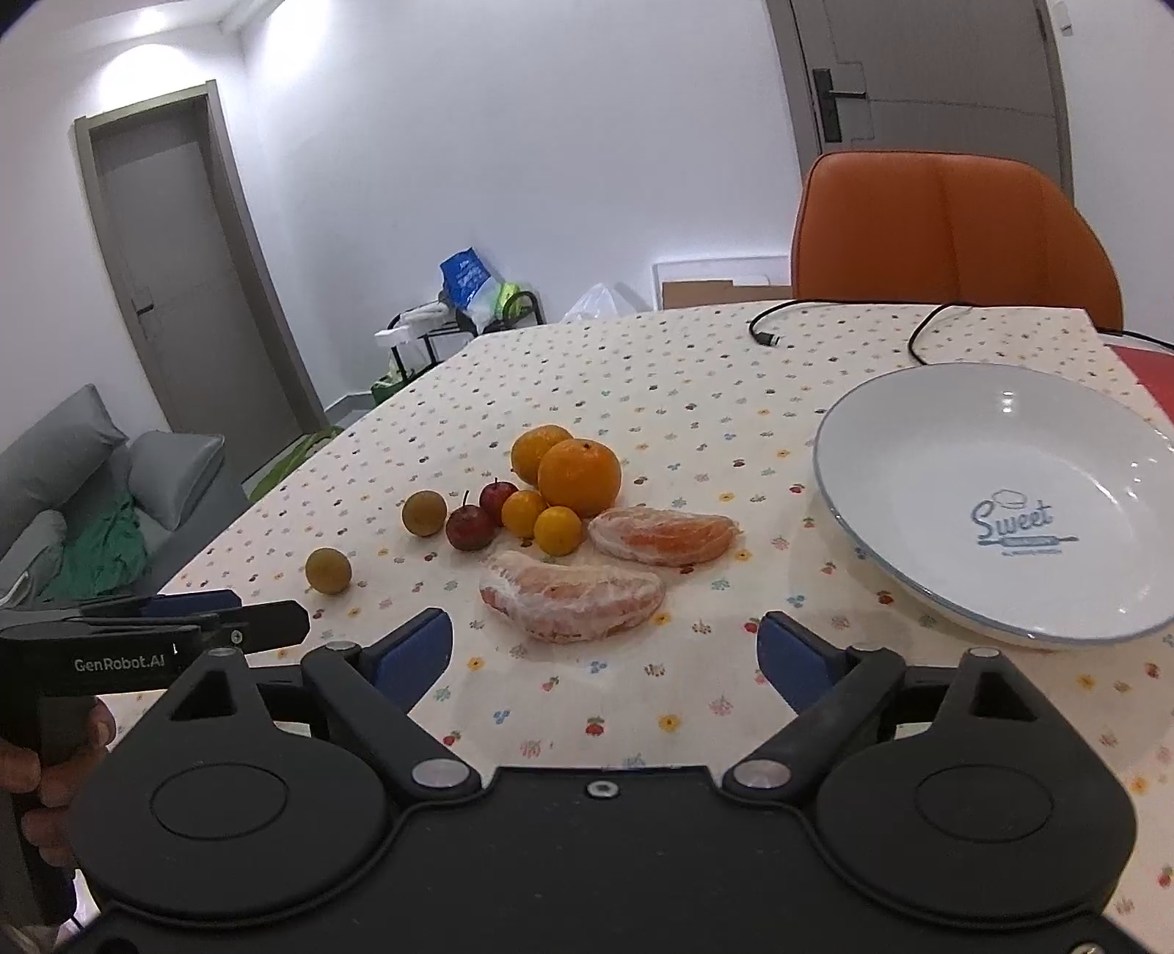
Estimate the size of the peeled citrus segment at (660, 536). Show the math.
True size ~ 6.8 cm
Opposite edges: (587, 529), (730, 544)
Size in pixels = sqrt((730 - 587)**2 + (544 - 529)**2) = 144 px
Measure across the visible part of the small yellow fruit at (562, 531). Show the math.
True size ~ 2.4 cm
Opposite edges: (533, 531), (582, 531)
Size in pixels = 582 - 533 = 49 px
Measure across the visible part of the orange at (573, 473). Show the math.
True size ~ 4.3 cm
Opposite edges: (542, 461), (618, 490)
Size in pixels = sqrt((618 - 542)**2 + (490 - 461)**2) = 81 px
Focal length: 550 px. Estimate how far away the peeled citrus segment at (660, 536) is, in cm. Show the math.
Distance = focal length * true size / size in pixels = 550 * 6.8 / 144 = 26.0 cm
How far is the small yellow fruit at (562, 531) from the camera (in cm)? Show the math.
Distance = focal length * true size / size in pixels = 550 * 2.4 / 49 = 26.9 cm
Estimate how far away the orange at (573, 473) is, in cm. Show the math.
Distance = focal length * true size / size in pixels = 550 * 4.3 / 81 = 29.2 cm
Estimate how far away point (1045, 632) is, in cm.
12.6
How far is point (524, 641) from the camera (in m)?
0.227
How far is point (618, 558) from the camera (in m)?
0.260
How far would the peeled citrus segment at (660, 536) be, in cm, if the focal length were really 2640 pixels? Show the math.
Distance = focal length * true size / size in pixels = 2640 * 6.8 / 144 = 124.7 cm
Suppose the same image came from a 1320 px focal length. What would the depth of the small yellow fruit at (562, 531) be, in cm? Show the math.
Distance = focal length * true size / size in pixels = 1320 * 2.4 / 49 = 64.7 cm
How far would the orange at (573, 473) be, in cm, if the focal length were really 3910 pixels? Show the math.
Distance = focal length * true size / size in pixels = 3910 * 4.3 / 81 = 207.6 cm
